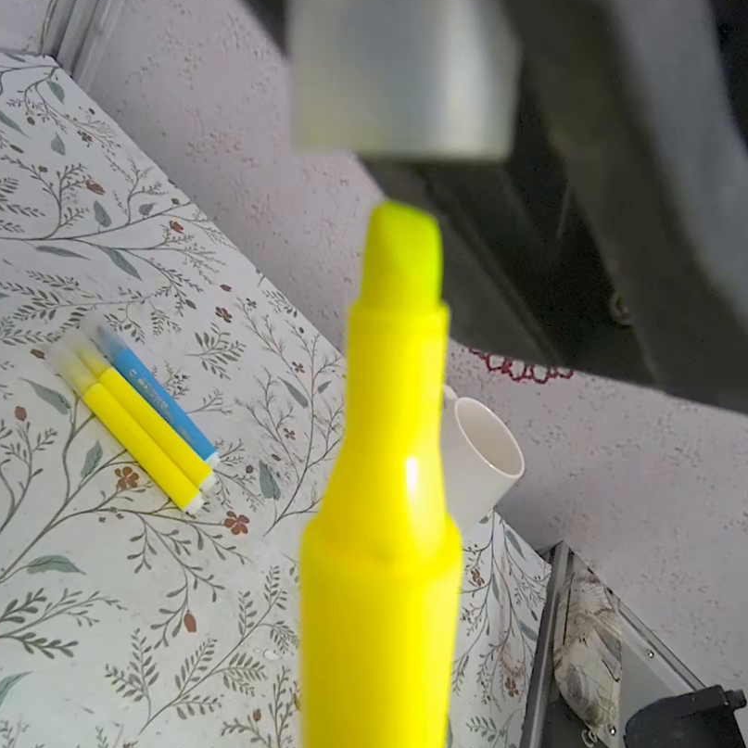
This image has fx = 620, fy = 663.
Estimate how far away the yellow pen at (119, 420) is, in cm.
39.3
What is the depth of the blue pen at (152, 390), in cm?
42.4
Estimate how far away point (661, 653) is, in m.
0.685
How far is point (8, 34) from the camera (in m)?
0.602
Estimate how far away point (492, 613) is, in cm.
53.4
